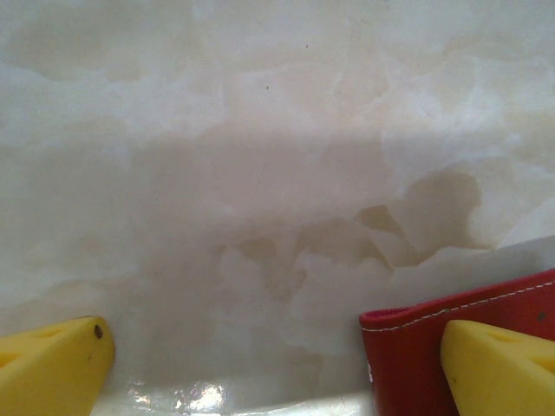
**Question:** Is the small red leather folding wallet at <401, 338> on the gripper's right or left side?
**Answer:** I'd say right.

